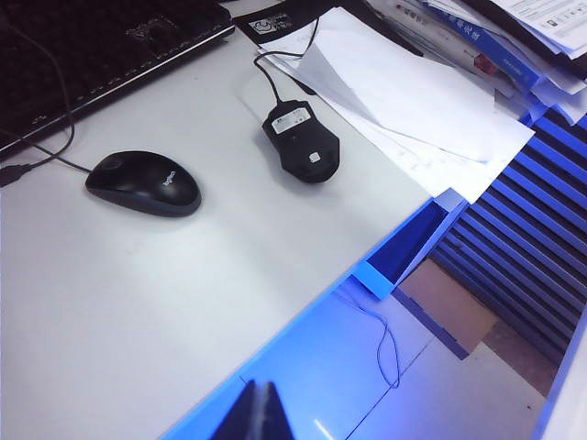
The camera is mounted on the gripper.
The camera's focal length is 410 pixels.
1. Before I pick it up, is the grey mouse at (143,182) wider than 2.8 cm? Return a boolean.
True
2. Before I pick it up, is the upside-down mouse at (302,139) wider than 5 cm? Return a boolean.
True
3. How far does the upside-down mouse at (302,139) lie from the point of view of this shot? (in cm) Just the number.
46.8
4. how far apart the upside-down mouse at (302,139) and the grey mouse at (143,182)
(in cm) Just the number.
17.5
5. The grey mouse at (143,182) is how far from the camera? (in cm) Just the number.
39.9
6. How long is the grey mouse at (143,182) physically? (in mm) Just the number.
107
